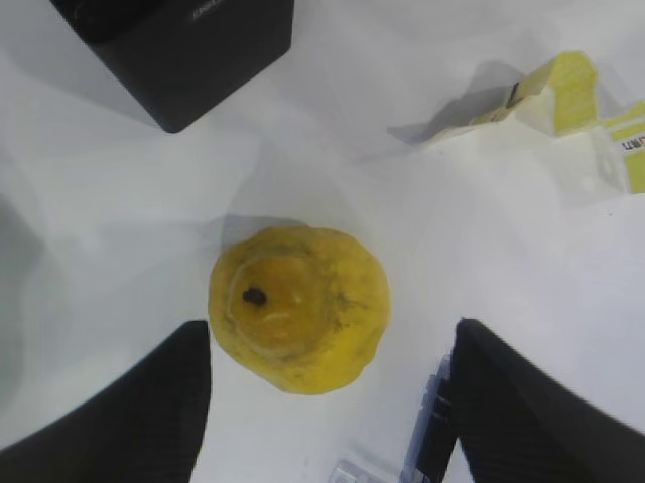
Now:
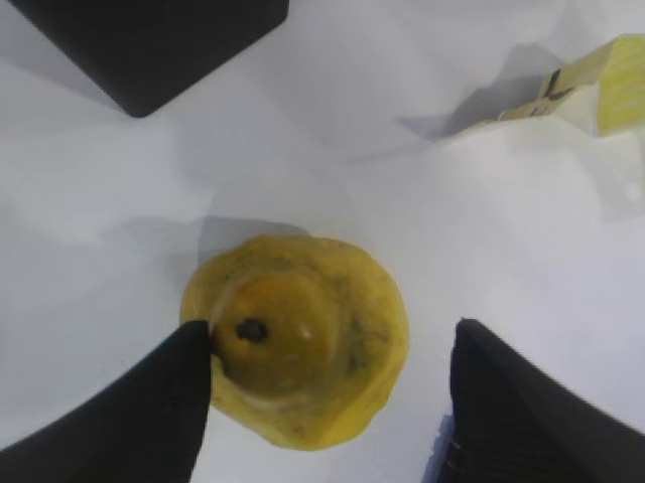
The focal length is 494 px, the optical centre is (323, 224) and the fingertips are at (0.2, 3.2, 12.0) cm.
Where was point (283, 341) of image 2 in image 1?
[279, 305]
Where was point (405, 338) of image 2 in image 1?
[387, 307]
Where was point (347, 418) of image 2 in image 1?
[338, 368]
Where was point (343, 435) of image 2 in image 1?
[337, 382]
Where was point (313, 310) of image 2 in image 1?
[303, 282]
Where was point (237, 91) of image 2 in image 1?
[251, 109]
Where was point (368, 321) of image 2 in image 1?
[351, 293]
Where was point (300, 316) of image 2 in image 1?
[293, 287]
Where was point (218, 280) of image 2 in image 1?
[235, 263]
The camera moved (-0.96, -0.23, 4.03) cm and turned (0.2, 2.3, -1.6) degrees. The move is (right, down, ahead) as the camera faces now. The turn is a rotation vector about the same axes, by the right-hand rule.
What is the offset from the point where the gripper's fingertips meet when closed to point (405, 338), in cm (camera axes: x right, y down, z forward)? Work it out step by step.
Match in image 1: (387, 307)
Lens distortion: small
Corrected for the turn = (387, 307) rotated by (-0.2, -2.3, 1.6) degrees = (365, 310)
Parallax in x = 365 - 405 = -40 px
Pixels from centre = 365 - 323 = 42 px
Depth = (focal length * move right - pixels from centre * move ahead) / parallax = (494 * (-0.96) - 42 * 4.03) / (-40) = (-474.24 - 169.26) / (-40) = -643.5 / (-40) = 16.1 cm
Right of the camera = (x - centre x) * depth / focal length = (405 - 323) * 16.1 / 494 = 2.7 cm
Down from the camera = (y - centre y) * depth / focal length = (338 - 224) * 16.1 / 494 = 3.7 cm
From the fingertips = (right, down, depth) - fingertips = (2.7, 3.7, 16.1) - (0.2, 3.2, 12.0) = (2.5, 0.5, 4.1) cm
Would the fingertips close on that exact spot? no
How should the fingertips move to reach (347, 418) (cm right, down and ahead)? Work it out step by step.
Match in image 1: (338, 368)
Lens distortion: small
Corrected for the turn = (338, 368) rotated by (-0.2, -2.3, 1.6) degrees = (314, 370)
Parallax in y = 370 - 418 = -48 px
Pixels from centre = 370 - 224 = 146 px
Depth = (focal length * move down - pixels from centre * move ahead) / parallax = (494 * (-0.23) - 146 * 4.03) / (-48) = (-113.62 - 588.38) / (-48) = -702 / (-48) = 14.6 cm
Right of the camera = (x - centre x) * depth / focal length = (347 - 323) * 14.6 / 494 = 0.7 cm
Down from the camera = (y - centre y) * depth / focal length = (418 - 224) * 14.6 / 494 = 5.7 cm
From the fingertips = (right, down, depth) - fingertips = (0.7, 5.7, 14.6) - (0.2, 3.2, 12.0) = (0.5, 2.5, 2.6) cm
Would the fingertips close on that exact spot? no
